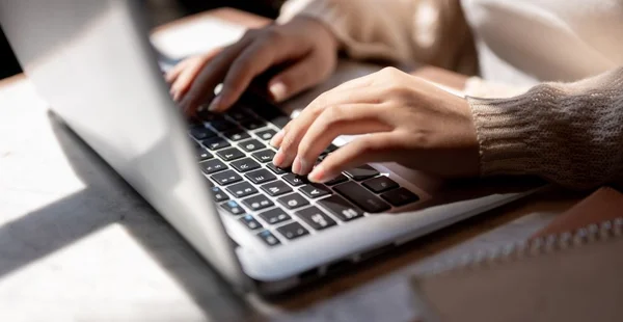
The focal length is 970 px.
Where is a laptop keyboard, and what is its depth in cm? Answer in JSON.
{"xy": [280, 187], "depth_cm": 66.8}
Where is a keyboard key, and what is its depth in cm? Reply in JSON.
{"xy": [361, 197], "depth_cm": 65.1}
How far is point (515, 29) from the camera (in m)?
0.912
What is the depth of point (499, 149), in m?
0.673
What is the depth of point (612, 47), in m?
0.838
